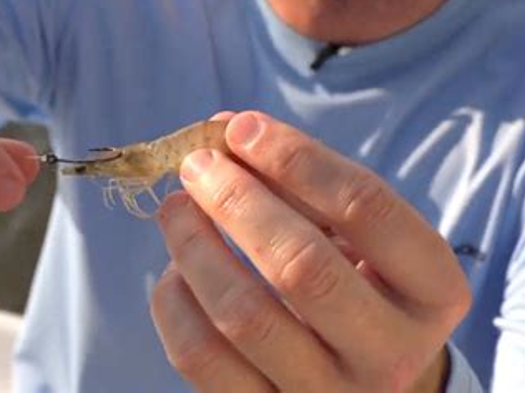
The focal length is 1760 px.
Q: Guess how far the shrimp at [143, 163] is from the lens. Roughly is fine.
A: 56 centimeters
